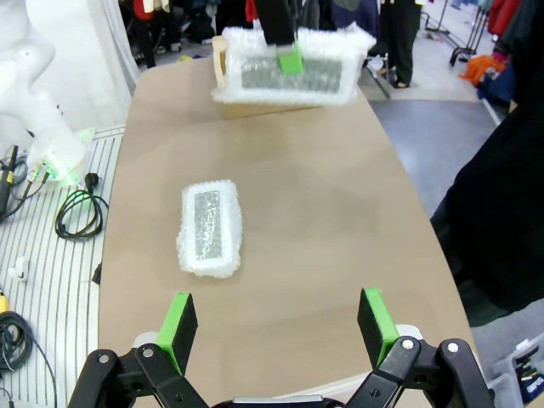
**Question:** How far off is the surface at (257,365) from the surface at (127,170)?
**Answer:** About 46.2 cm

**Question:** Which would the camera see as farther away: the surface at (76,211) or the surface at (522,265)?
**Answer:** The surface at (76,211)

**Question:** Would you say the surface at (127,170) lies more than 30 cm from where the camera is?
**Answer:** Yes

